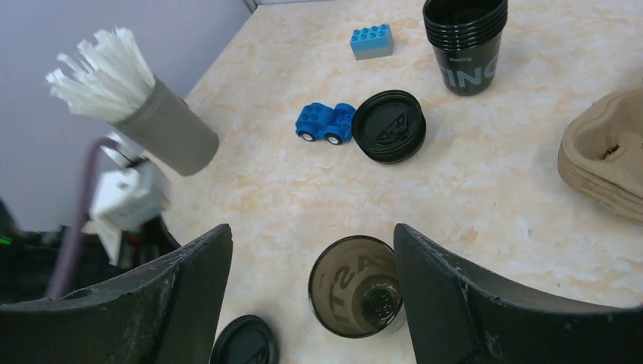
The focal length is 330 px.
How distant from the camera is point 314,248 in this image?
0.426 m

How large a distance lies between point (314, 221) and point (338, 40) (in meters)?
0.384

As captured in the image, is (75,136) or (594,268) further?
(75,136)

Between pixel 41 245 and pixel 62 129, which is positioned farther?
pixel 62 129

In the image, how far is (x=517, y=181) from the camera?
0.366 metres

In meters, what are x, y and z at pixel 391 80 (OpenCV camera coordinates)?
(0.111, -0.166, 0.526)

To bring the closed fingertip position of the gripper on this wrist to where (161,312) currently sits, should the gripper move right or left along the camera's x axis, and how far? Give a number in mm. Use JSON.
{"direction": "left", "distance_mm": 36}

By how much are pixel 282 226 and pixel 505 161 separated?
29.6cm

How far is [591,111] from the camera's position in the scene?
11.48 inches

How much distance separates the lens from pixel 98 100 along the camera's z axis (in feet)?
1.516

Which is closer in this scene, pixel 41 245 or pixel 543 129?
pixel 41 245

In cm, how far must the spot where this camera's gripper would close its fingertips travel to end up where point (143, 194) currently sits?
15.1

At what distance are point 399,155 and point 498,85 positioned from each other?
0.173 meters

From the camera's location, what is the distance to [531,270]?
1.044 feet

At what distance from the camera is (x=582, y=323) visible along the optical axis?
44 millimetres

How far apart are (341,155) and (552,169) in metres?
0.262

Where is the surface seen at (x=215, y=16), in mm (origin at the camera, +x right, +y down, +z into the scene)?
(-271, -429, 832)

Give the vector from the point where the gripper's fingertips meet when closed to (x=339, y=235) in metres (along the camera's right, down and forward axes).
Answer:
(0.026, 0.046, 0.272)

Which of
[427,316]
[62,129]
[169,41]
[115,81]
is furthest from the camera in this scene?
[169,41]

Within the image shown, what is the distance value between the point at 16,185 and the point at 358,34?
27.27 inches

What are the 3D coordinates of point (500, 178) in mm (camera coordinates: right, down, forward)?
(206, -7, 376)

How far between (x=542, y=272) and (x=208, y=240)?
327 mm

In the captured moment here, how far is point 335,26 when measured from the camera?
0.666 metres

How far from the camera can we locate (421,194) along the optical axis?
1.328 feet

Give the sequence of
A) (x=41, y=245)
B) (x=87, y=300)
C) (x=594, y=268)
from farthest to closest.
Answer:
(x=594, y=268)
(x=41, y=245)
(x=87, y=300)

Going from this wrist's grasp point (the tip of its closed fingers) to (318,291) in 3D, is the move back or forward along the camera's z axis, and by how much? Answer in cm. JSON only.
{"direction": "forward", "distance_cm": 15.0}

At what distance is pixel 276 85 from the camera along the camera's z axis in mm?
644
